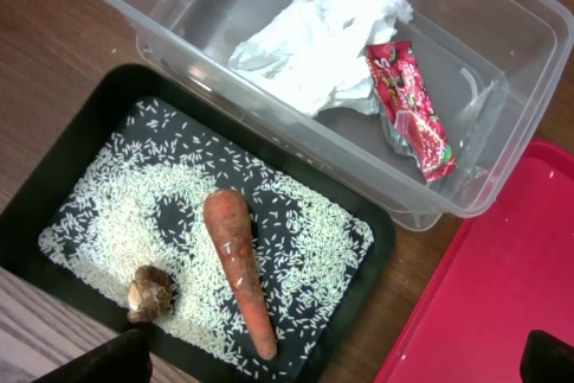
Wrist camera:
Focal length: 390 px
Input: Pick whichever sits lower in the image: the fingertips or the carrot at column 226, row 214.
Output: In the image, the fingertips appear lower than the carrot at column 226, row 214.
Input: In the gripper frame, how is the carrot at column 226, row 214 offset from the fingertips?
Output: Measured from the fingertips in the gripper's own frame, the carrot at column 226, row 214 lies 8.9 cm left, 6.2 cm down and 20.3 cm forward.
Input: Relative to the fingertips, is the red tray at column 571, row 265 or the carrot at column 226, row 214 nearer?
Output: Closer one's the carrot.
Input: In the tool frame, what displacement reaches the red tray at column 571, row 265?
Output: It's 22.8 cm right, 13.7 cm down and 24.5 cm forward in the gripper's frame.
